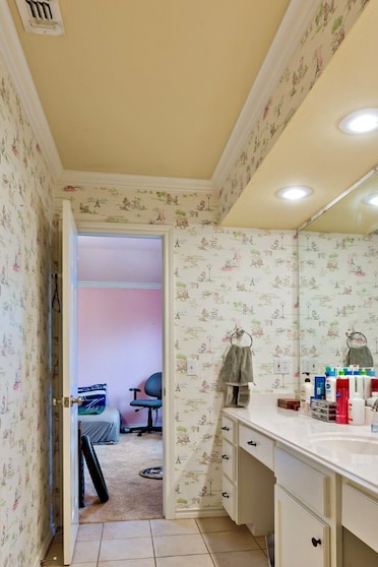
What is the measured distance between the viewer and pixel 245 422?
8.29 ft

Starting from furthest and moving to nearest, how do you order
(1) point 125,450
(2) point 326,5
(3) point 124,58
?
(1) point 125,450 > (3) point 124,58 > (2) point 326,5

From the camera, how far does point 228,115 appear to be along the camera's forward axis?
2539mm

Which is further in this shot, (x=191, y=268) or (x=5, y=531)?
(x=191, y=268)

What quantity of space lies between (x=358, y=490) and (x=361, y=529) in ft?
0.36

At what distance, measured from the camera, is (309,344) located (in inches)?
121

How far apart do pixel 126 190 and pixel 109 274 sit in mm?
3710

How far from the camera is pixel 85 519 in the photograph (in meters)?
3.13

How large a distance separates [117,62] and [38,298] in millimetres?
1301

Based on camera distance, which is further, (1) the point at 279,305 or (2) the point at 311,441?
(1) the point at 279,305

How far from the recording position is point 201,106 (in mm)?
2461

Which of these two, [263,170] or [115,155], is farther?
[115,155]

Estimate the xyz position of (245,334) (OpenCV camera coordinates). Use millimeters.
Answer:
(407, 377, 3264)

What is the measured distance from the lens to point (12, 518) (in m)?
1.93

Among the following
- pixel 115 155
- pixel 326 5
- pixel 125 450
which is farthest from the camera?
pixel 125 450

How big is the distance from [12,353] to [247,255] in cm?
185

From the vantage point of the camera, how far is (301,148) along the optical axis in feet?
6.88

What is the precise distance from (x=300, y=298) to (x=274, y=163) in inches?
50.8

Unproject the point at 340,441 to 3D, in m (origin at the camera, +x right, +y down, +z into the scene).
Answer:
(0.67, 0.70, 1.95)

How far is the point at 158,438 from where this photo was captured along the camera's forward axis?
20.5 ft

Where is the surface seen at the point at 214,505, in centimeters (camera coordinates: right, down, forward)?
(18, 158, 312)

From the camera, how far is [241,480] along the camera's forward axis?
2657mm

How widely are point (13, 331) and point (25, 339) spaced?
27 centimetres
